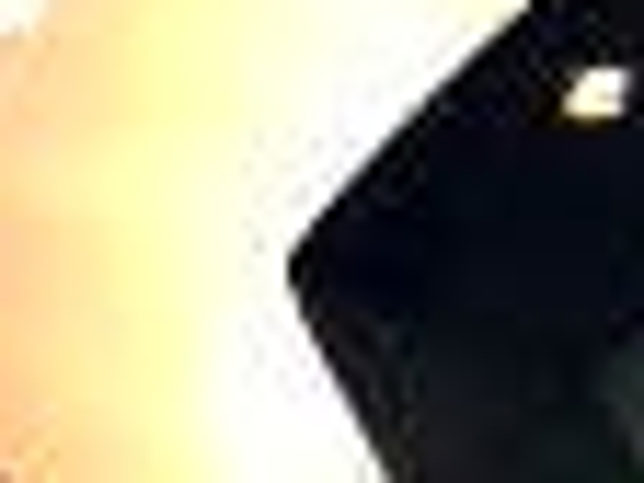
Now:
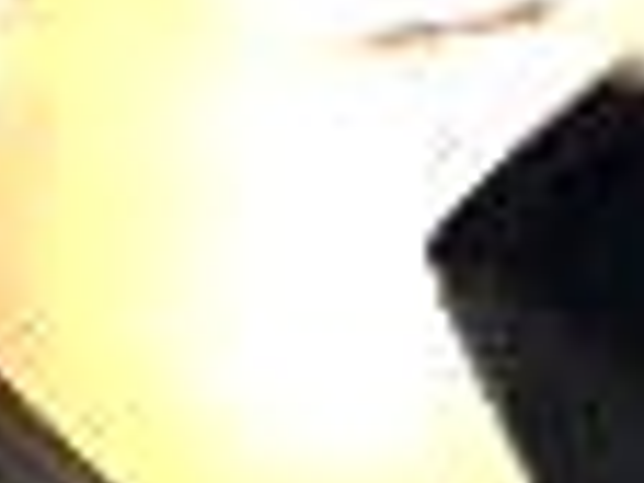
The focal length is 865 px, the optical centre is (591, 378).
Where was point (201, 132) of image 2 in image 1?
[141, 213]
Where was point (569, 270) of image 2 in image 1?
[429, 286]
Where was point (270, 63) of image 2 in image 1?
[198, 147]
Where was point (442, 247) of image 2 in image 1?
[298, 267]
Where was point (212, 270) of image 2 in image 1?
[157, 335]
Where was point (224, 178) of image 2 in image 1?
[163, 252]
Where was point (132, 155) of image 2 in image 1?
[81, 239]
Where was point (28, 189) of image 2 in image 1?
out of view
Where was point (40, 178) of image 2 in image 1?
out of view
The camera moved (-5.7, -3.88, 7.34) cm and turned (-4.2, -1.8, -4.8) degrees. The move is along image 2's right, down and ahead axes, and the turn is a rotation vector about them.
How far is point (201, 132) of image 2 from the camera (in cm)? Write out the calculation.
In image 1: (141, 213)
Lens distortion: too large to triangulate
Depth by eye ~ 76.7 cm
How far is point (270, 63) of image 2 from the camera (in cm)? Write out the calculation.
In image 1: (198, 147)
Lens distortion: too large to triangulate
Depth by eye ~ 73.8 cm
